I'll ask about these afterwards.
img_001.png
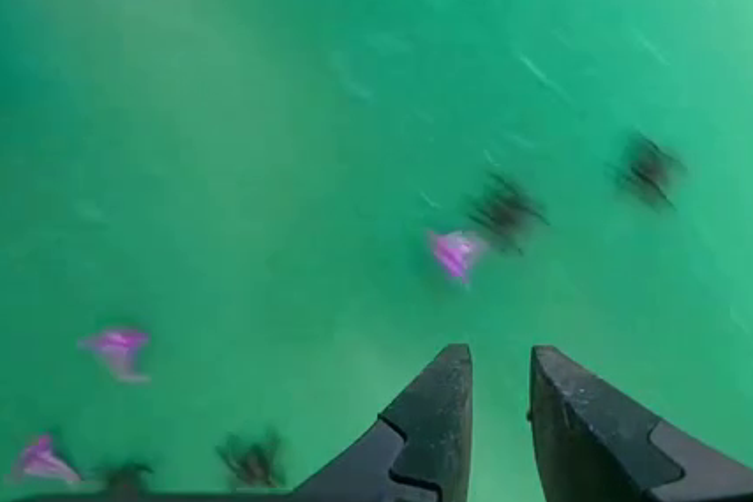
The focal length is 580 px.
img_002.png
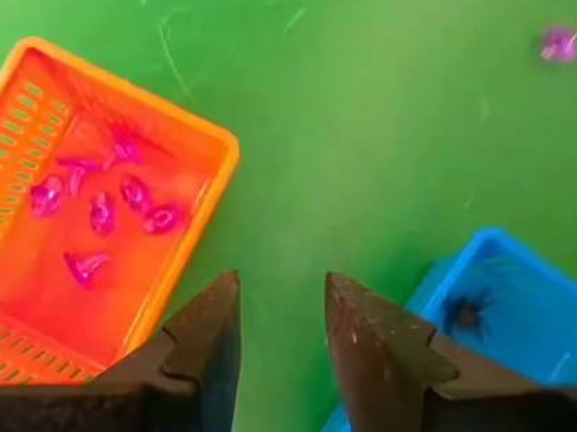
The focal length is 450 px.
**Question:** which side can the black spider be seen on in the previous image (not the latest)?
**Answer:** Right

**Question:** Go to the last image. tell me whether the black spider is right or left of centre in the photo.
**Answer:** Right

